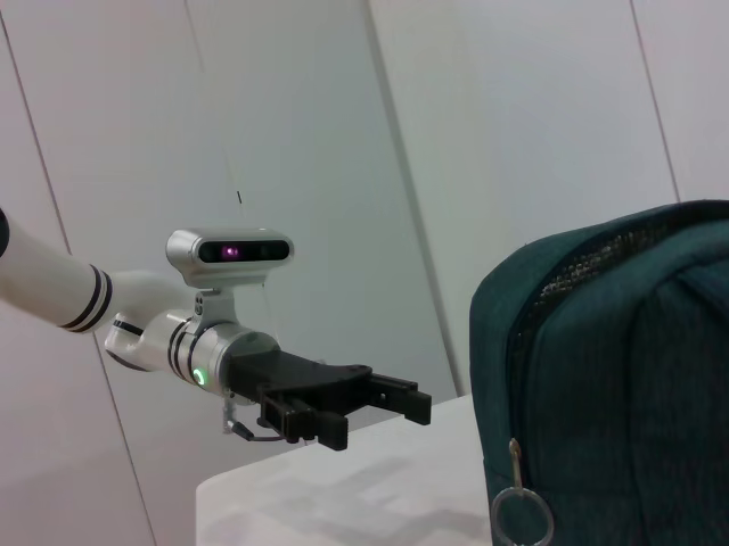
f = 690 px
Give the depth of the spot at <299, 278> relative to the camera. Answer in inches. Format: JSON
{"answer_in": 55.1}

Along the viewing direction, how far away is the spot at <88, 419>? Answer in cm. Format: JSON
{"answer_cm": 136.8}

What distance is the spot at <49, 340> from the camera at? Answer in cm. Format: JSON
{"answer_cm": 135.5}

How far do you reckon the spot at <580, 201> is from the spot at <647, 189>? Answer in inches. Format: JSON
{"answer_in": 4.6}

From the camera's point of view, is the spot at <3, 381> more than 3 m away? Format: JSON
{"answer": false}

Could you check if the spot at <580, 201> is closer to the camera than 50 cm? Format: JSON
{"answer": false}

